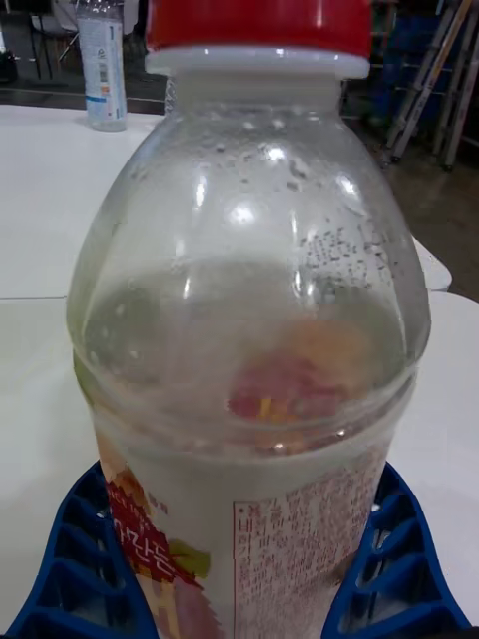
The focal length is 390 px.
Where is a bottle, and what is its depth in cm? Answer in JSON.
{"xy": [100, 30], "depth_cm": 54.7}
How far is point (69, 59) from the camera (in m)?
3.81
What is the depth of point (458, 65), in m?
3.04
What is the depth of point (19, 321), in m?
0.28
